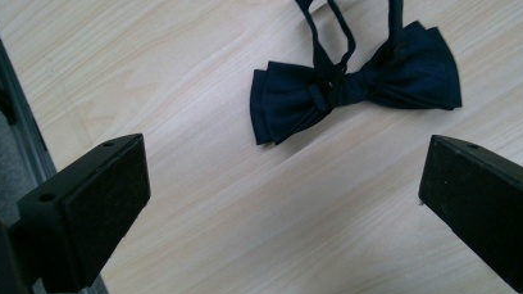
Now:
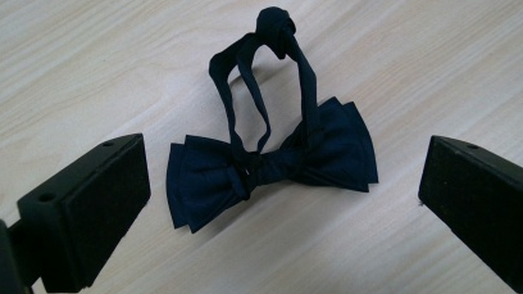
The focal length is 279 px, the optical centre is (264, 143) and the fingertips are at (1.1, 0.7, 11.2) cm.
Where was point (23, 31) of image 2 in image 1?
out of view
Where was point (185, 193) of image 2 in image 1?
[268, 111]
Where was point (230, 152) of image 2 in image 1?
[311, 73]
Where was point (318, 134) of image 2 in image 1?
[402, 49]
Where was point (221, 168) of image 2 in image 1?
[302, 89]
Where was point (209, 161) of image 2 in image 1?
[290, 83]
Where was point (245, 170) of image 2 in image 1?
[328, 83]
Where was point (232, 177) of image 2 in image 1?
[314, 94]
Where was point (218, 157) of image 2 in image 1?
[299, 80]
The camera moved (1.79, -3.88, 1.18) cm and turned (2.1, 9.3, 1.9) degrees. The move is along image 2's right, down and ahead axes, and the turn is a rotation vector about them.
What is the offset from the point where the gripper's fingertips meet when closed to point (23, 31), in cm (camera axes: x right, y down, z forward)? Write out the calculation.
Match in image 1: out of view, so can't triangulate
Estimated depth ≈ 18.1 cm
Right of the camera ≈ -15.8 cm
Down from the camera ≈ -7.3 cm
Offset = (right, down, depth) - fingertips = (-15.8, -7.3, 18.1) - (1.1, 0.7, 11.2) = (-16.9, -8.0, 6.9) cm
Between the fingers? no
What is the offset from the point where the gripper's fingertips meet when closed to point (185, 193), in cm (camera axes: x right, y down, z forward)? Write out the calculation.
Match in image 1: (268, 111)
Lens distortion: small
With the camera's turn undone = (268, 111) rotated by (-2.1, -9.3, -1.9) degrees = (222, 122)
Parallax in y = 122 - 193 = -71 px
Pixels from centre = 122 - 143 = -21 px
Depth = (focal length * move down - pixels from centre * move ahead) / parallax = (279 * (-3.88) - (-21) * 1.18) / (-71) = (-1082.52 - (-24.78)) / (-71) = -1057.74 / (-71) = 14.9 cm
Right of the camera = (x - centre x) * depth / focal length = (185 - 264) * 14.9 / 279 = -4.2 cm
Down from the camera = (y - centre y) * depth / focal length = (193 - 143) * 14.9 / 279 = 2.7 cm
Offset = (right, down, depth) - fingertips = (-4.2, 2.7, 14.9) - (1.1, 0.7, 11.2) = (-5.3, 2.0, 3.7) cm
Between the fingers? no
